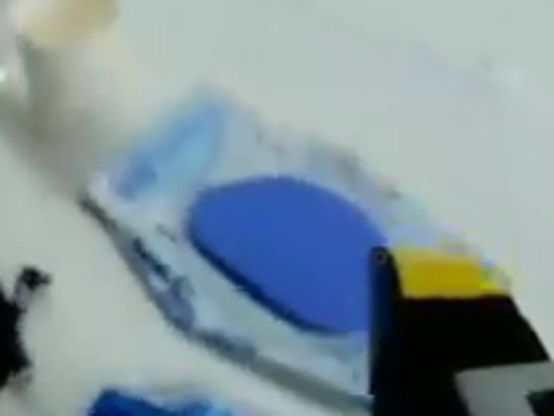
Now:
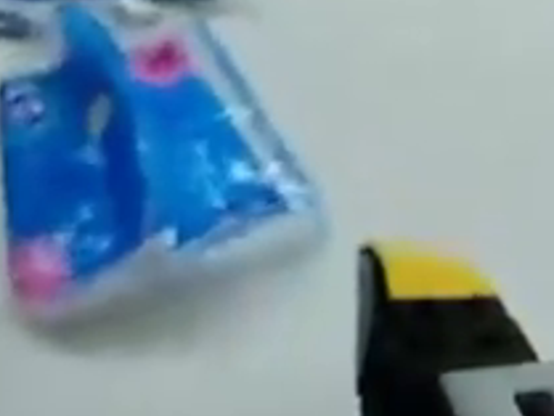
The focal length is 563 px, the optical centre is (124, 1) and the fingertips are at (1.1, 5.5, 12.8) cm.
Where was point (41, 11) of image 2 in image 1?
[207, 299]
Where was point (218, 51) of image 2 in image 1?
out of view
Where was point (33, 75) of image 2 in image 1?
[144, 402]
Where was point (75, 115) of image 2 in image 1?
out of view
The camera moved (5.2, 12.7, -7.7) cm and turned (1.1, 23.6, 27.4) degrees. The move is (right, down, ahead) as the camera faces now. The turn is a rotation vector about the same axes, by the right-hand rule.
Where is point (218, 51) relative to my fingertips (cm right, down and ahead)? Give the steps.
Match in image 1: out of view, so can't triangulate
Depth by eye: about 25.2 cm
Right of the camera = (x - centre x) * depth / focal length = (218 - 124) * 25.2 / 563 = 4.2 cm
Down from the camera = (y - centre y) * depth / focal length = (51 - 1) * 25.2 / 563 = 2.2 cm
Offset = (right, down, depth) - fingertips = (4.2, 2.2, 25.2) - (1.1, 5.5, 12.8) = (3.1, -3.3, 12.4) cm
Between the fingers? no
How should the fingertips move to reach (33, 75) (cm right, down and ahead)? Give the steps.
Match in image 1: (144, 402)
Lens distortion: too large to triangulate
Depth by eye: about 26.1 cm
Right of the camera = (x - centre x) * depth / focal length = (33 - 124) * 26.1 / 563 = -4.2 cm
Down from the camera = (y - centre y) * depth / focal length = (75 - 1) * 26.1 / 563 = 3.4 cm
Offset = (right, down, depth) - fingertips = (-4.2, 3.4, 26.1) - (1.1, 5.5, 12.8) = (-5.3, -2.1, 13.3) cm
Between the fingers? no
